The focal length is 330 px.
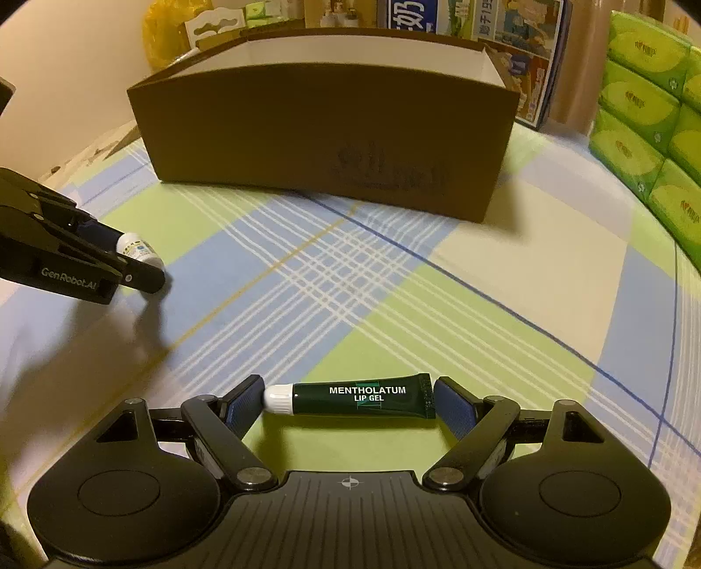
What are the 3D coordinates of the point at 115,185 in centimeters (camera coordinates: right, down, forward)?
(-29.5, -14.6, 31.1)

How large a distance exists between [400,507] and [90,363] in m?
0.229

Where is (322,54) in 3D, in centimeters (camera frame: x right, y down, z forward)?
(-4.0, -34.2, 35.5)

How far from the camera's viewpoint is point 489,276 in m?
0.216

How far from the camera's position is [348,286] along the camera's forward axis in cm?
21.4

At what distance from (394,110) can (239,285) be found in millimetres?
160

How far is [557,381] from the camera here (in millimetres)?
168

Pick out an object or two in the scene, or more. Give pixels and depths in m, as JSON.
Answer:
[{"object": "printed blue box", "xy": [516, 48], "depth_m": 0.303}, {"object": "brown open cardboard box", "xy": [324, 140], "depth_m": 0.225}, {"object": "bottle", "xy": [139, 254], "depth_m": 0.192}, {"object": "checked tablecloth", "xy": [394, 298], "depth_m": 0.207}]

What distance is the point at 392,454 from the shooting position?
0.149m

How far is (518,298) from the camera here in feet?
0.672

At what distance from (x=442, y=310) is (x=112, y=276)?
0.195 metres

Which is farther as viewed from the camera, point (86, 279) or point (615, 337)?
point (615, 337)

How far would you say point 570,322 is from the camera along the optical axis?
0.627ft

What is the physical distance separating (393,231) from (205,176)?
7.59 inches

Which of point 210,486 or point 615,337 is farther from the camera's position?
point 615,337

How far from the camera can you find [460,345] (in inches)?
7.32

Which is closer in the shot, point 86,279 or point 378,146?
point 86,279

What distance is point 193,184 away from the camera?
29.6 cm
